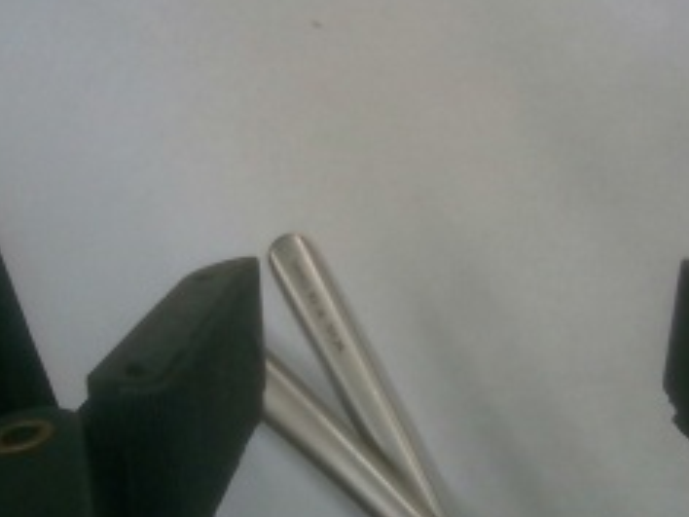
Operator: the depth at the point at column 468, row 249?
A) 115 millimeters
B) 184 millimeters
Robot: B) 184 millimeters
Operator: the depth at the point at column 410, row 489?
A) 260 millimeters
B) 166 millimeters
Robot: B) 166 millimeters
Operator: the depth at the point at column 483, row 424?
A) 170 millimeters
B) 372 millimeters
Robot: A) 170 millimeters
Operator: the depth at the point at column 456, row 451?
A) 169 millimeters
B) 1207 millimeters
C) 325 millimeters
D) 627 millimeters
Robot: A) 169 millimeters
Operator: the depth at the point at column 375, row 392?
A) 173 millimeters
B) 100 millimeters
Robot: A) 173 millimeters
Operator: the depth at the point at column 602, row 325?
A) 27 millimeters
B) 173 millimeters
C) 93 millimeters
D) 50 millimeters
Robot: B) 173 millimeters
